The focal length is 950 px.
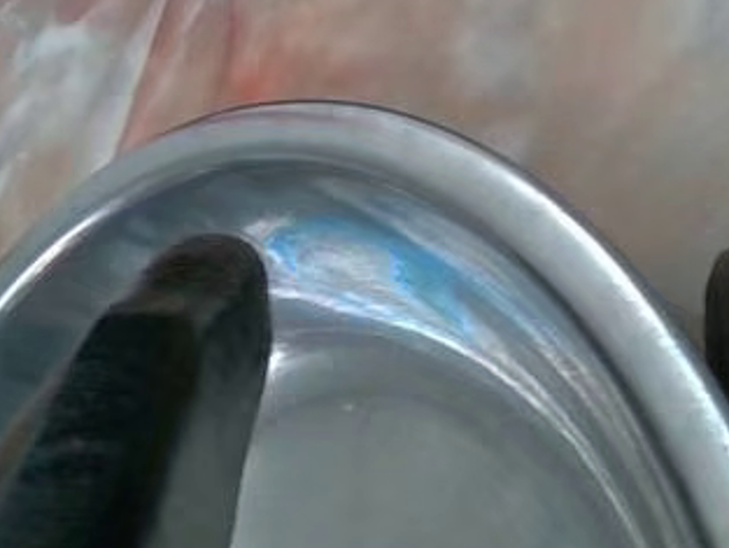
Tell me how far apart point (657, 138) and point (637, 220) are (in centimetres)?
1.3

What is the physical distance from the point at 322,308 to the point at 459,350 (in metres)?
0.026

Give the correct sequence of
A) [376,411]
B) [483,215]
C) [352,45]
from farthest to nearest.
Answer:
[352,45], [376,411], [483,215]

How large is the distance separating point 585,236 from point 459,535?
57mm

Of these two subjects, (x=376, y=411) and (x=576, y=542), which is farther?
(x=376, y=411)

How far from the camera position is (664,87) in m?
0.140

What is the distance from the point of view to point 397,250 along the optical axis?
13.0cm

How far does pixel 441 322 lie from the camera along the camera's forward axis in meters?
0.135

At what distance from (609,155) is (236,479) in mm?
79

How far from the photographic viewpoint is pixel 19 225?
25.9 cm

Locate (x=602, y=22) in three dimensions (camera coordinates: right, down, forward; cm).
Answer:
(4.0, -4.2, 15.2)

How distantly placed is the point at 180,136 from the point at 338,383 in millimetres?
47

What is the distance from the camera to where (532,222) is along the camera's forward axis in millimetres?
96

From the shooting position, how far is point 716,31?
0.451ft

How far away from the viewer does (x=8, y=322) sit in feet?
0.529

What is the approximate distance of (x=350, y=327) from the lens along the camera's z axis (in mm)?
149

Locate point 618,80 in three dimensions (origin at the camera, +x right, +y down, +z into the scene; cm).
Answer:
(4.1, -3.1, 14.6)

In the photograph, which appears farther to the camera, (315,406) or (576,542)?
(315,406)

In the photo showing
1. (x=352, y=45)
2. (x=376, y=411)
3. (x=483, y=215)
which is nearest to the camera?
(x=483, y=215)

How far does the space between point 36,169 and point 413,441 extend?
166 mm

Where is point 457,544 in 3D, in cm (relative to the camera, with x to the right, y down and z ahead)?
(1.3, 3.7, 13.3)

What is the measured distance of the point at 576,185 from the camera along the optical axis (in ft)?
0.475

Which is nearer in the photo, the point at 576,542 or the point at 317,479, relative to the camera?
the point at 576,542
